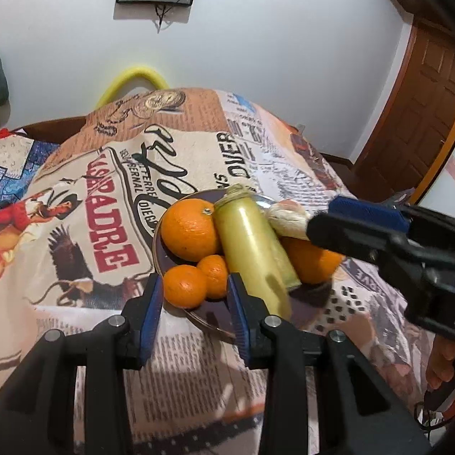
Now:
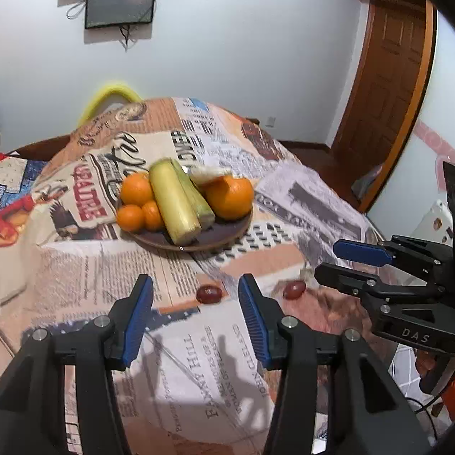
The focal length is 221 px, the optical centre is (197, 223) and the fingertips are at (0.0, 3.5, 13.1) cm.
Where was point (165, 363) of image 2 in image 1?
out of view
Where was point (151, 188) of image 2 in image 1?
[217, 233]
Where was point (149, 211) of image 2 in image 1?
[212, 272]
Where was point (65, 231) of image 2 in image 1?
[73, 287]
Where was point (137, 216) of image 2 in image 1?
[198, 290]
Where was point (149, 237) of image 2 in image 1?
[211, 316]
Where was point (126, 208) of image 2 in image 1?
[180, 270]
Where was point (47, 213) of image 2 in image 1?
[45, 245]
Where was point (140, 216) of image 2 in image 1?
[203, 288]
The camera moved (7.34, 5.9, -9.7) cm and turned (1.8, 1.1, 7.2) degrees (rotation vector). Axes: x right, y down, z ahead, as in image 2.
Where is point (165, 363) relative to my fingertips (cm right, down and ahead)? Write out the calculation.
In image 1: out of view, so can't triangulate
Estimated depth ~ 16.5 cm
Right of the camera ~ -2.9 cm
Down from the camera ~ 12.3 cm
Offset = (right, down, depth) - fingertips = (-2.9, 12.3, 16.5) - (0.0, 3.5, 13.1) = (-2.9, 8.8, 3.4) cm
If I closed now, would that point be between the fingertips? no
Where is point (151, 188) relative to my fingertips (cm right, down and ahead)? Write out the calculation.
In image 1: (217, 233)
Lens distortion: small
Without the rotation = (217, 233) rotated by (-1.8, -1.1, -7.2) degrees = (214, 238)
Shift in x = 214 - 151 = 63 px
Pixels from centre = 214 - 197 = 17 px
Depth = (focal length * move right - pixels from centre * move ahead) / shift = (221 * 7.34 - 17 * (-9.7)) / 63 = (1622.14 - (-164.9)) / 63 = 1787.04 / 63 = 28.4 cm
Right of the camera ~ -6.0 cm
Down from the camera ~ -4.7 cm
Offset = (right, down, depth) - fingertips = (-6.0, -4.7, 28.4) - (0.0, 3.5, 13.1) = (-6.0, -8.2, 15.3) cm
If I closed now, would that point be between the fingertips? no
